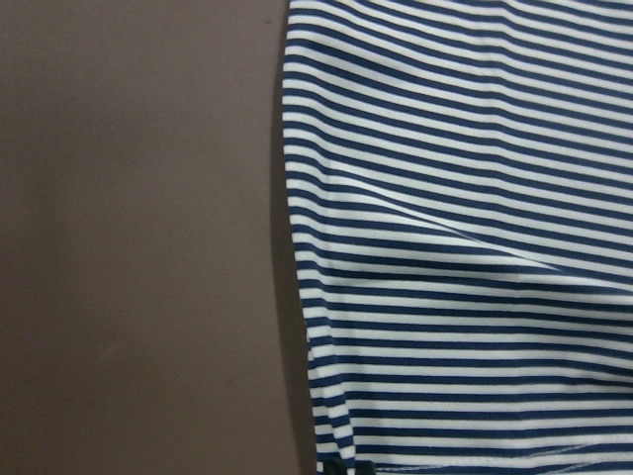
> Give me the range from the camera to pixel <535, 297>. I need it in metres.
Around 0.176 m.
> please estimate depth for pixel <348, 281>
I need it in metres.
Around 0.172 m.
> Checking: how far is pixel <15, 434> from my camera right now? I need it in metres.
Around 0.154 m.
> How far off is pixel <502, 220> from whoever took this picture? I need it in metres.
Around 0.185 m.
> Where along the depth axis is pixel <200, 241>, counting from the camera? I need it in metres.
Around 0.166 m.
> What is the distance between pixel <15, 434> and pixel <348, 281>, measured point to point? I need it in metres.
Around 0.125 m.
